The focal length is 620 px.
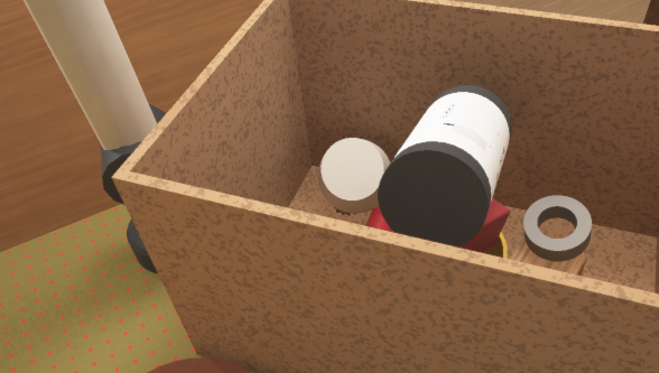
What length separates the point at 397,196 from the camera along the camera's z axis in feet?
1.263

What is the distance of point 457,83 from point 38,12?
335 millimetres

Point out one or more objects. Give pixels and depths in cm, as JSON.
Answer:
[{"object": "cup", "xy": [352, 175], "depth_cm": 52.3}, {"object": "bottle", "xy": [447, 168], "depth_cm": 36.5}]

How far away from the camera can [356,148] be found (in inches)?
20.63

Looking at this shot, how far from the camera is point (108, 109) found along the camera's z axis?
1.591 feet

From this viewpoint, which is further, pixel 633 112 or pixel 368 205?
pixel 368 205

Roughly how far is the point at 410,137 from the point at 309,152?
0.287 m

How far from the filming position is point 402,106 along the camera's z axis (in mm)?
594

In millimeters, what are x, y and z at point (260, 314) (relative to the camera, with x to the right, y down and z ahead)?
(-50, 93, 448)

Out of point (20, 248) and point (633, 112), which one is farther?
point (20, 248)

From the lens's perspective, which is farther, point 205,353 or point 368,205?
point 368,205

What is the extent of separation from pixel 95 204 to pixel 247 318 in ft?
2.229

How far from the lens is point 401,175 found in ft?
1.239

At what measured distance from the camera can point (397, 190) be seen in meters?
0.383

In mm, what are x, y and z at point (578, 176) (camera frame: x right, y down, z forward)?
(235, -10, 572)

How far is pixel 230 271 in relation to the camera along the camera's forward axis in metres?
0.420

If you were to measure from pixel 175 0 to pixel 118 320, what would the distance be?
19.96 inches

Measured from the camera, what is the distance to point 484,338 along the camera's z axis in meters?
0.365
